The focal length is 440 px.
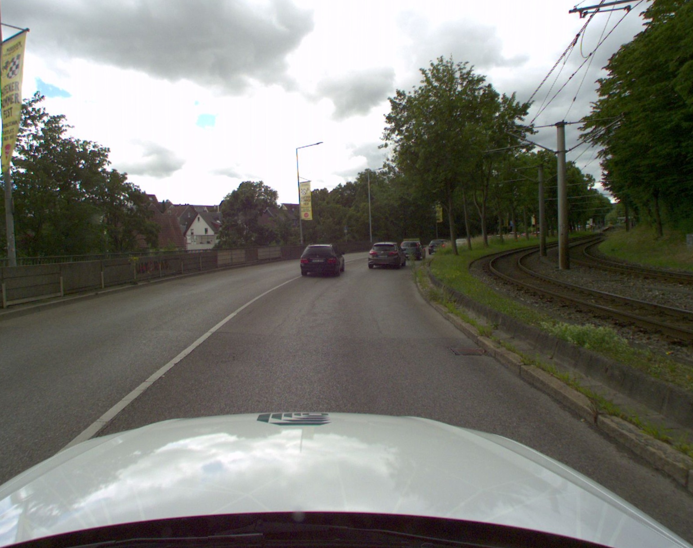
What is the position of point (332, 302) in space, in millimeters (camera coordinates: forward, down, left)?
(11896, 752, 465)

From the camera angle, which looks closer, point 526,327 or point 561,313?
point 526,327

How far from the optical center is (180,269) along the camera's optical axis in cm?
1906

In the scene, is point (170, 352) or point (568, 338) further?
point (170, 352)

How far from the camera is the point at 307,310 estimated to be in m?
10.5

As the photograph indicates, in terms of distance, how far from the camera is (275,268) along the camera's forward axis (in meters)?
25.5

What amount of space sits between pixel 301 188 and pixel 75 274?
31.2 meters

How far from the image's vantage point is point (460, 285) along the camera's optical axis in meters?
11.9

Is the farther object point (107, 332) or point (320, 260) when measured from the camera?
point (320, 260)

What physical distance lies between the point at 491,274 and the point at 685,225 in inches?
845

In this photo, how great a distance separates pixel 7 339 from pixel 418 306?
8536 millimetres

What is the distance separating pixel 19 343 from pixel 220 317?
3782mm

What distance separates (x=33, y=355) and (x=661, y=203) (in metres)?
46.9

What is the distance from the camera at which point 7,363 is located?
17.4 ft

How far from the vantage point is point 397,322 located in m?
9.17

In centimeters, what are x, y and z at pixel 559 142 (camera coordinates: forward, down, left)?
(2159, -613, -970)

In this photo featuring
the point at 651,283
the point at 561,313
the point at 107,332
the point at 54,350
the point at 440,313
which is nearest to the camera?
the point at 54,350

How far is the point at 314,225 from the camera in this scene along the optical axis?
58.6 m

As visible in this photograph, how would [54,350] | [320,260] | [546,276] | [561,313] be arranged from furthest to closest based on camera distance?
[320,260]
[546,276]
[561,313]
[54,350]

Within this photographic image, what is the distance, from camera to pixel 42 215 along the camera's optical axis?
16.5 m

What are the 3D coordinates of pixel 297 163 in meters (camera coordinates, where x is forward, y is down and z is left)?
(41.21, -10.49, 4.91)

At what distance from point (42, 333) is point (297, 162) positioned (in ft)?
118

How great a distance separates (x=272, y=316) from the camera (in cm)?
957
